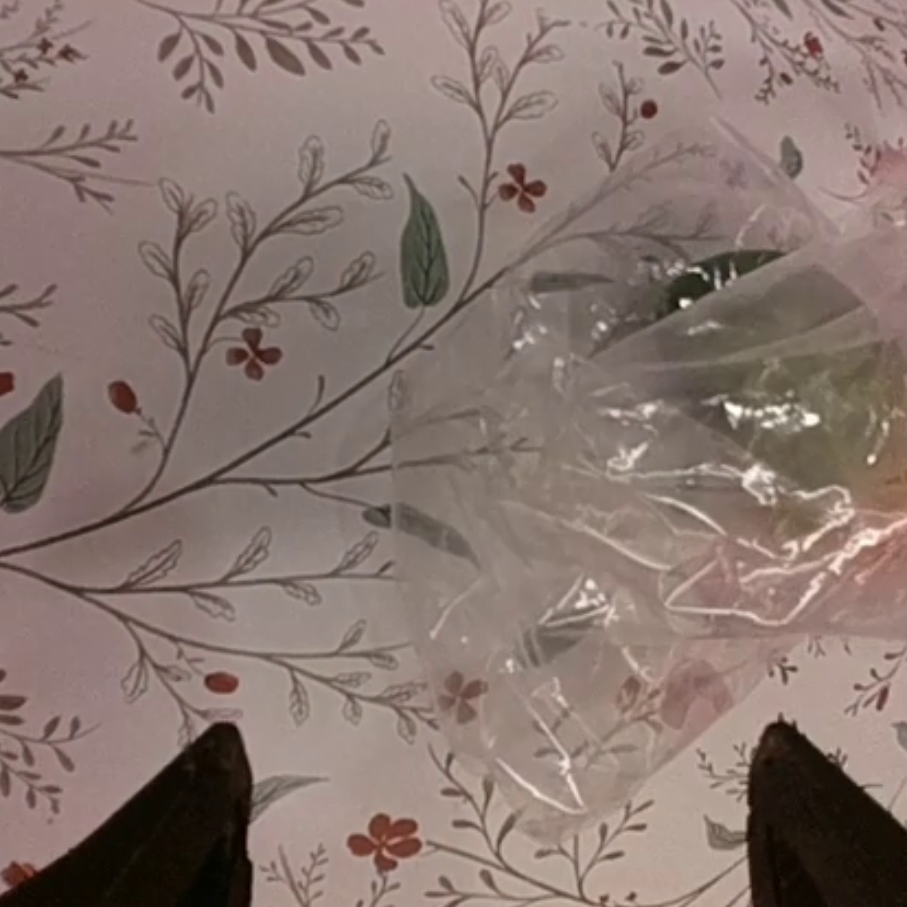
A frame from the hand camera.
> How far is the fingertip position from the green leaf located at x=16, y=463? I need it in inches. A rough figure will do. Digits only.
5
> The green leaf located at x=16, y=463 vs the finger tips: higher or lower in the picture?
higher
